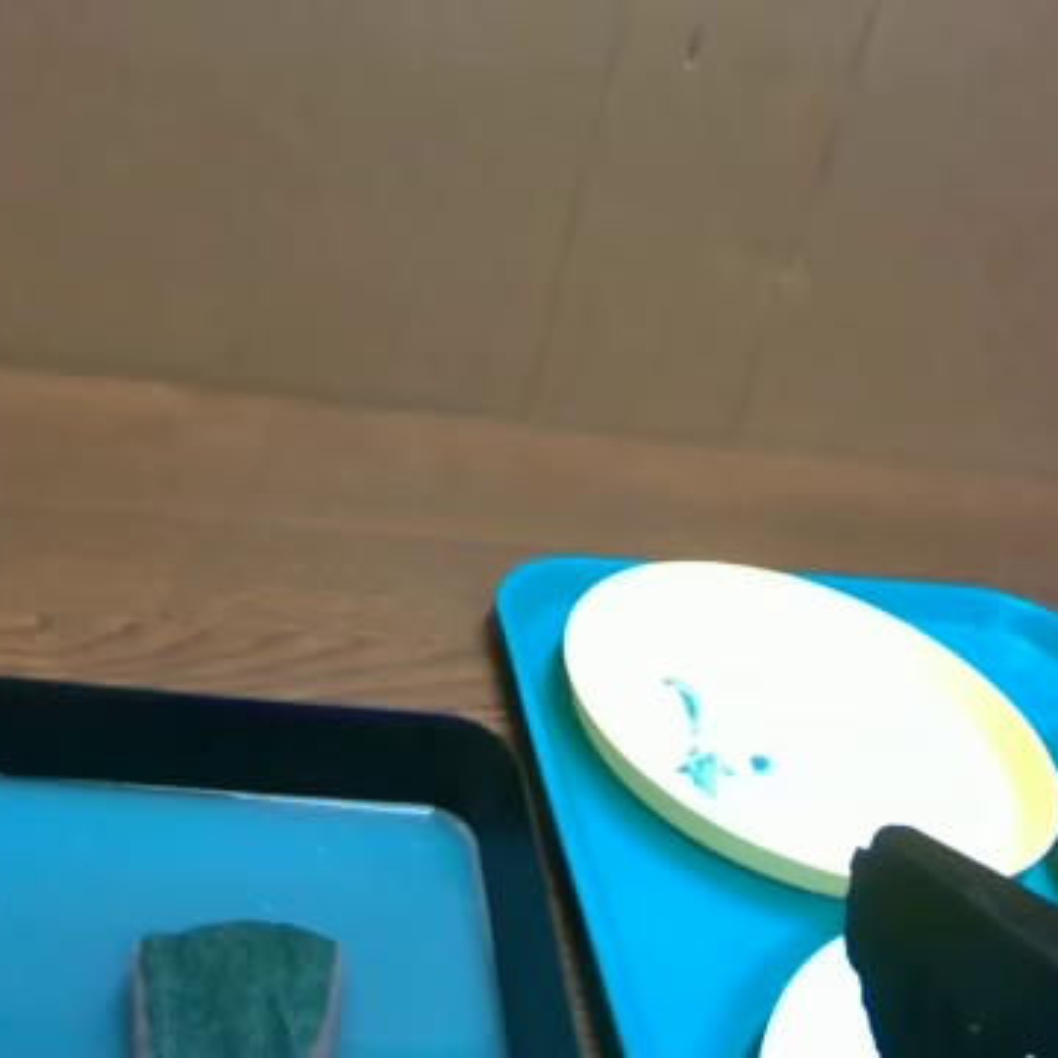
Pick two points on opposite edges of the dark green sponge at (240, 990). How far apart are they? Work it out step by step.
True size ≈ 5.0 cm
Endpoints: (133, 990), (342, 990)
Size in the image = 342 - 133 = 209 px
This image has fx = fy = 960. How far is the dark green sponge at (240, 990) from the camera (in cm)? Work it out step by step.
Depth = focal length * true size / size in the image = 960 * 5.0 / 209 = 23.0 cm
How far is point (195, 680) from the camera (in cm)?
36.7
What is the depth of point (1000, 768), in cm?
36.2
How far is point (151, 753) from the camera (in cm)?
29.7
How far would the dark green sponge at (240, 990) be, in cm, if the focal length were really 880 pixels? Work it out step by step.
Depth = focal length * true size / size in the image = 880 * 5.0 / 209 = 21.1 cm
